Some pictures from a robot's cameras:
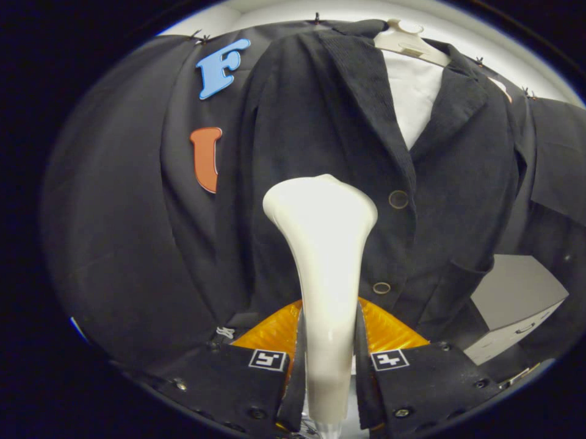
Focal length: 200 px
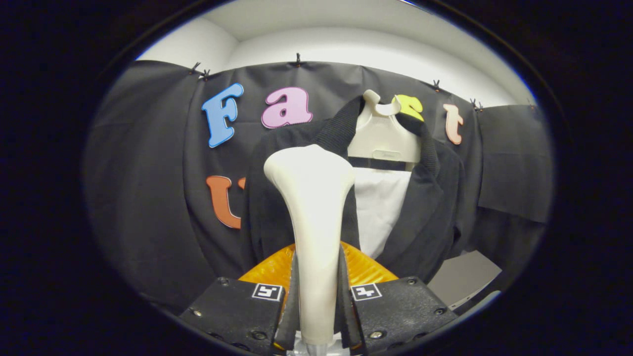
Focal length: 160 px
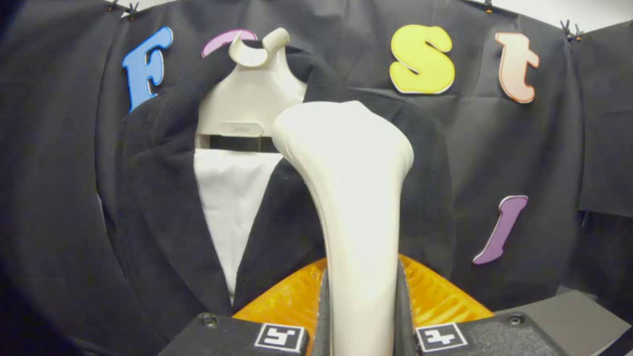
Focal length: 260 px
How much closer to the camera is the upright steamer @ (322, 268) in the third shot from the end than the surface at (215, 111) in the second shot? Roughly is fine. 45 cm
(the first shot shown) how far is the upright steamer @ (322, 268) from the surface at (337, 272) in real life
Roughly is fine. 1 cm
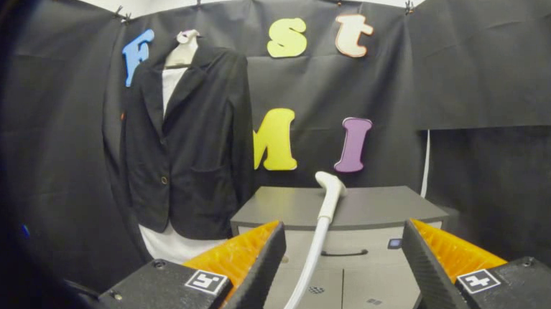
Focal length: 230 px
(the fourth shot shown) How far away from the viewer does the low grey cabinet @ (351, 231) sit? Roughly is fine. 48 cm
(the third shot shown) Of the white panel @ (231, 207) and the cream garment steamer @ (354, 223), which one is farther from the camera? The white panel
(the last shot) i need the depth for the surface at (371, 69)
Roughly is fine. 96 cm
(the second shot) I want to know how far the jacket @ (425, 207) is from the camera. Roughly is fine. 20 cm
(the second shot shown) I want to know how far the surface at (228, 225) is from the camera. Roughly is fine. 65 cm
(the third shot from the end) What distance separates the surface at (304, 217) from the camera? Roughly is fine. 12 cm
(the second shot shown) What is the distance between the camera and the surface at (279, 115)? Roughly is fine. 61 cm
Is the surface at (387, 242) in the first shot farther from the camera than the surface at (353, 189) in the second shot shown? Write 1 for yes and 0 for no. 0
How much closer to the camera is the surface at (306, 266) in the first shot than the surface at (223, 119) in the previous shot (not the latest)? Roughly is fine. 13 cm
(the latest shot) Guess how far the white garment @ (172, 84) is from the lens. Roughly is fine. 62 cm
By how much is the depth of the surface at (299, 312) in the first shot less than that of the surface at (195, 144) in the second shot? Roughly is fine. 47 cm
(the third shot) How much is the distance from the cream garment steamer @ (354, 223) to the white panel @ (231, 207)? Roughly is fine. 16 cm
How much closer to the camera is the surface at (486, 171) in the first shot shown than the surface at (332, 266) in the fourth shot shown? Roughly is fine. 38 cm
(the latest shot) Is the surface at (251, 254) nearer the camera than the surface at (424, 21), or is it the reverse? The surface at (251, 254)
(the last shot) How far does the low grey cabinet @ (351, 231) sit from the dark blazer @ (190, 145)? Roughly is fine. 48 cm
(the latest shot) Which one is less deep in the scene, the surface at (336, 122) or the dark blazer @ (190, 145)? The dark blazer @ (190, 145)
